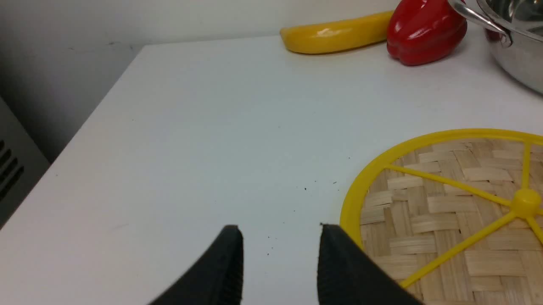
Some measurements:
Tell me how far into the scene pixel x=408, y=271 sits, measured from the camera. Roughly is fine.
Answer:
23 cm.
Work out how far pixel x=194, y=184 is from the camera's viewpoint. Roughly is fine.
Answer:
35 cm.
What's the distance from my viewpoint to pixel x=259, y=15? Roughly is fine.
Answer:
55 cm.
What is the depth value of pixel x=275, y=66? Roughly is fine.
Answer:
49 cm.
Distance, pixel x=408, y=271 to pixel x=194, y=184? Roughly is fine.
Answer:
20 cm.
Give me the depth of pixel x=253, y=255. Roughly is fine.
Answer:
28 cm.
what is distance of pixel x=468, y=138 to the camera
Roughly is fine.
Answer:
33 cm.
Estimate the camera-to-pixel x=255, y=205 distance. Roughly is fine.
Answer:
32 cm.
